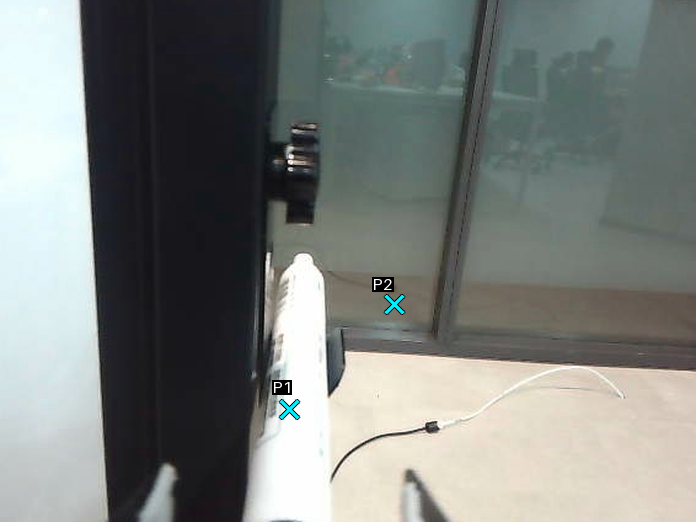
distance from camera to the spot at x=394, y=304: 1.92 metres
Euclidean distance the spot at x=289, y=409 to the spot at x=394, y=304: 1.82 metres
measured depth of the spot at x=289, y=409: 0.11 metres
